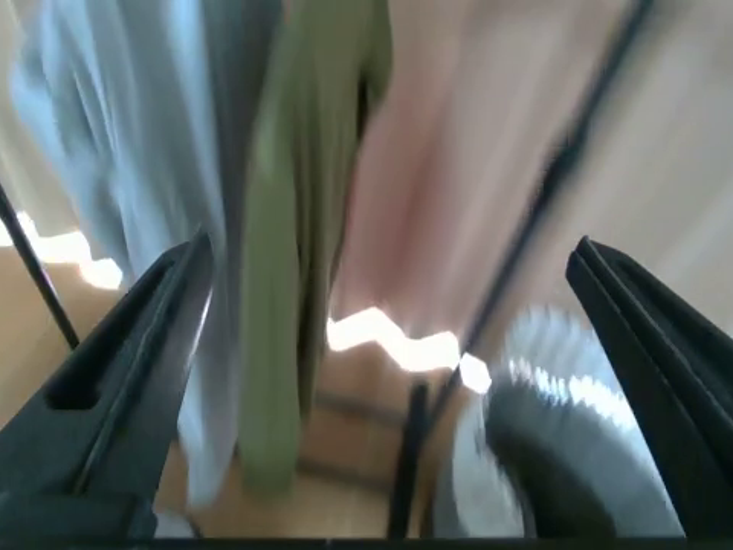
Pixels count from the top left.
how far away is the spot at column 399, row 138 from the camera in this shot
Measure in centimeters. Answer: 84.1 cm
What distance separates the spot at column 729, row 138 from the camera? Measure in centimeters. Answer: 79.2 cm
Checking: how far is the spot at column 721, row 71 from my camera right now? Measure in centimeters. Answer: 71.4 cm
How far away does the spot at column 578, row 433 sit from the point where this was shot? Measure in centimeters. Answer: 86.6 cm
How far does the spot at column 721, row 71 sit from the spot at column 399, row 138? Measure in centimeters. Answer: 47.8 cm
